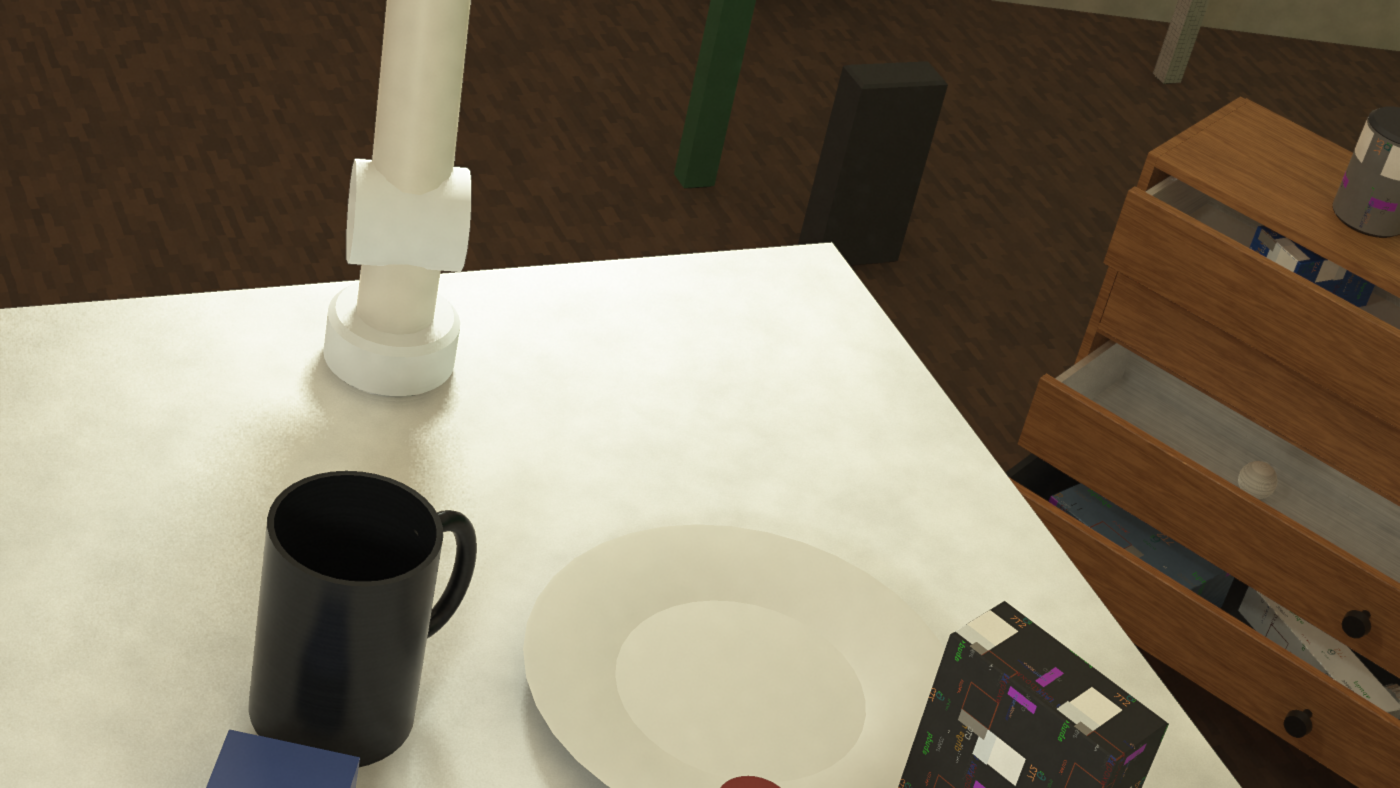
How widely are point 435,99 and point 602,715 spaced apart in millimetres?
340

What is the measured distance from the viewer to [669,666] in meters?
1.165

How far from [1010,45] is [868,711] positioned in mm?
2624

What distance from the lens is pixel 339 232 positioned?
9.534ft

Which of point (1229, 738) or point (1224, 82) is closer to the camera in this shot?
point (1229, 738)

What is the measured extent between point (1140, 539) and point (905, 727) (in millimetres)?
1314

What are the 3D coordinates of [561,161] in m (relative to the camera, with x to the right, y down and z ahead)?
(-0.186, -0.312, 3.137)

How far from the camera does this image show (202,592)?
1151 millimetres

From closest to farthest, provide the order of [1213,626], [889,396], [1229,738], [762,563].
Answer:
[762,563]
[889,396]
[1213,626]
[1229,738]

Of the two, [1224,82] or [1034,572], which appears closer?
[1034,572]

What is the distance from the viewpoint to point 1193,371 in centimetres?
239.9

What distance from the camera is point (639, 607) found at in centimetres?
119.2

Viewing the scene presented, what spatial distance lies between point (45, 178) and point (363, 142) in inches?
16.54

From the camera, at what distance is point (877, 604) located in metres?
1.219

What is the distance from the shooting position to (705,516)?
1.271 metres

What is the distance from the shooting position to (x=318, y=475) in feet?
3.481

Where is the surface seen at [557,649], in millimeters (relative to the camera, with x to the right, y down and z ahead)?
(-70, 125, 1148)

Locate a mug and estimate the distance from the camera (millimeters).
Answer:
[345,632], 1023 millimeters
